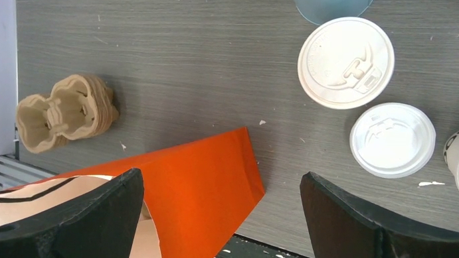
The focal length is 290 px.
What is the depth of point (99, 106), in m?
0.47
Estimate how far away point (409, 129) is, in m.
0.34
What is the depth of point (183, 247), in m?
0.25
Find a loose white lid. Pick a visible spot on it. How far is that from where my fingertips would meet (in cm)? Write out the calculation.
Where the fingertips would meet: at (221, 175), depth ≈ 14.9 cm
Loose white lid: at (392, 140), depth ≈ 35.2 cm
Forward = object depth - fingertip depth = 35.2 - 14.9 = 20.3 cm
Right of the fingertips ≈ 20.8 cm
Down from the fingertips ≈ -1.9 cm
Straight-line distance = sqrt(forward^2 + right^2 + down^2) = sqrt(20.3^2 + 20.8^2 + (-1.9)^2) = 29.1 cm
